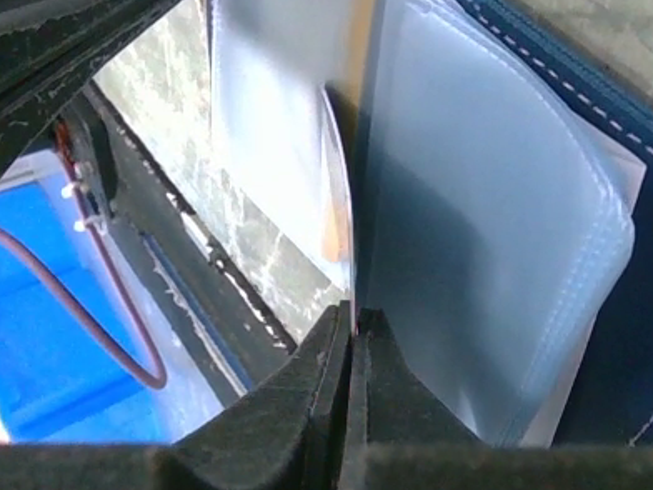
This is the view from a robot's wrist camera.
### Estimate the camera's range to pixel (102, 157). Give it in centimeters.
41.7 centimeters

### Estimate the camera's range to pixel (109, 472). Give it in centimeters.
3.4 centimeters

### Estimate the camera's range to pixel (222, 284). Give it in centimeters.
32.0 centimeters

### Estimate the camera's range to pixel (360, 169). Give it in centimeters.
15.3 centimeters

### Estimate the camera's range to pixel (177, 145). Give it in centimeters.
30.2 centimeters

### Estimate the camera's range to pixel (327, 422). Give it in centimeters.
8.7 centimeters

